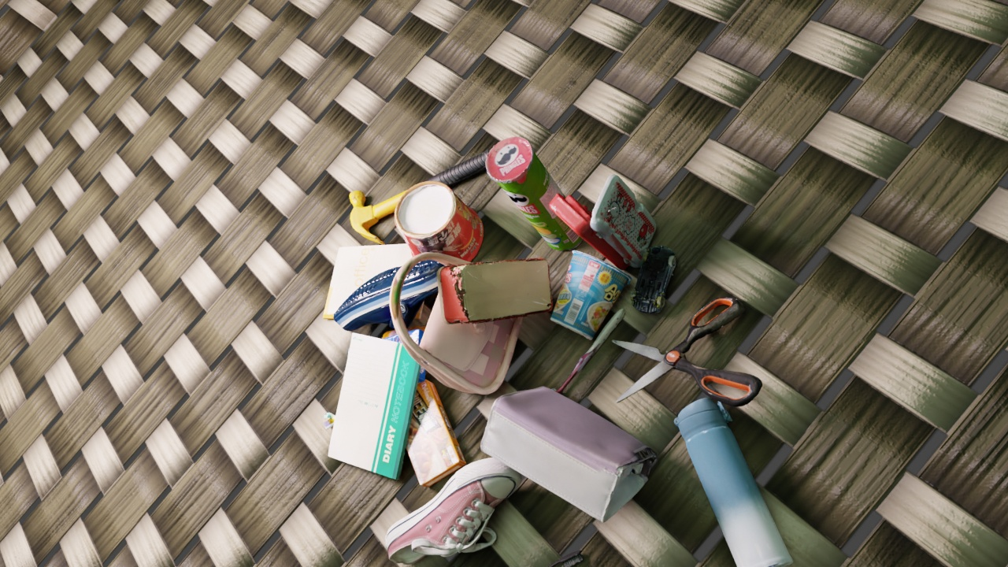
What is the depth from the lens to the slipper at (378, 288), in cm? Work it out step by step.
Edge pixels: (333, 314), (437, 289)
True size parallel to the image plane ≈ 17.8 cm
Size in the image = √((437 - 333)² + (314 - 289)²) = 107 px
Focal length ≈ 720 px
Distance = focal length × true size / size in the image = 720 × 17.8 / 107 = 119.8 cm
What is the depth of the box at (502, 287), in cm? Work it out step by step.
Edge pixels: (439, 295), (550, 283)
True size parallel to the image plane ≈ 16.2 cm
Size in the image = √((550 - 439)² + (295 - 283)²) = 112 px
Distance = focal length × true size / size in the image = 720 × 16.2 / 112 = 104.1 cm
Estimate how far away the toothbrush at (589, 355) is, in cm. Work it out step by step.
Edge pixels: (624, 308), (558, 392)
True size parallel to the image plane ≈ 16.0 cm
Size in the image = √((624 - 558)² + (392 - 308)²) = 107 px
Distance = focal length × true size / size in the image = 720 × 16.0 / 107 = 107.7 cm
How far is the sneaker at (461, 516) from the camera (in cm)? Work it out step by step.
Edge pixels: (399, 563), (512, 469)
True size parallel to the image plane ≈ 20.7 cm
Size in the image = √((512 - 399)² + (563 - 469)²) = 147 px
Distance = focal length × true size / size in the image = 720 × 20.7 / 147 = 101.4 cm
